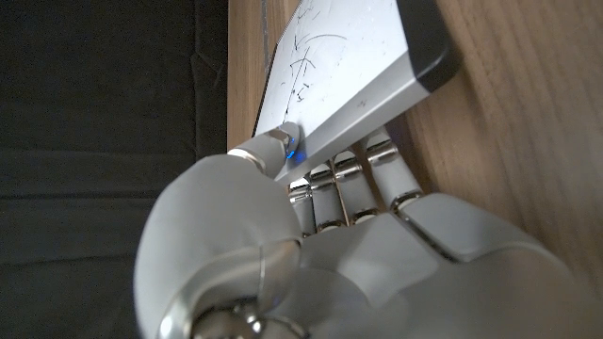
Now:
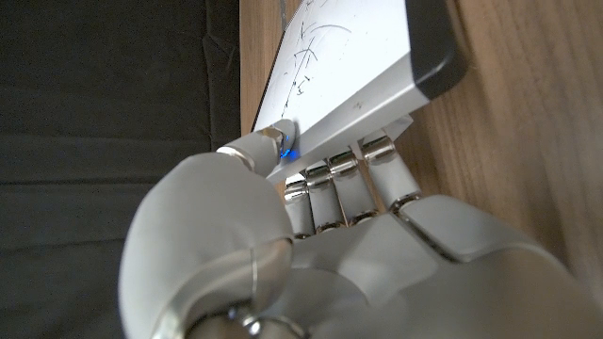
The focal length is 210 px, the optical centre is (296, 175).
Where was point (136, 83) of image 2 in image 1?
[121, 98]
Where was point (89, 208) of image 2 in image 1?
[64, 224]
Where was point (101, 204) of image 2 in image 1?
[77, 220]
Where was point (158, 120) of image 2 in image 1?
[143, 134]
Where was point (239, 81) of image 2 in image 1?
[227, 96]
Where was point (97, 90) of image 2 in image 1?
[81, 105]
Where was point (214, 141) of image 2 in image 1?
[199, 156]
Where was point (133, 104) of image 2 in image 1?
[117, 118]
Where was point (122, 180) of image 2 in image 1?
[102, 194]
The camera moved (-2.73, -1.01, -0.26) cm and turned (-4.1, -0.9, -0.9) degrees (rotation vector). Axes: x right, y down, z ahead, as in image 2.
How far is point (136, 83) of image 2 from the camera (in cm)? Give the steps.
In image 1: (121, 98)
Lens distortion: small, but non-square pixels can throw off triangulation
Estimated depth ~ 48.9 cm
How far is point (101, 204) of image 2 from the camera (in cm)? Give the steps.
In image 1: (77, 220)
Lens distortion: small
Corrected for the turn = (77, 220) rotated by (4.1, 0.9, 0.9) degrees = (86, 201)
Shift in x = 86 - 101 = -15 px
Pixels from centre = 86 - 296 = -210 px
Depth = (focal length * move right - pixels from centre * move ahead) / shift = (210 * (-2.73) - (-210) * (-0.26)) / (-15) = (-573.3 - 54.6) / (-15) = -627.9 / (-15) = 41.9 cm
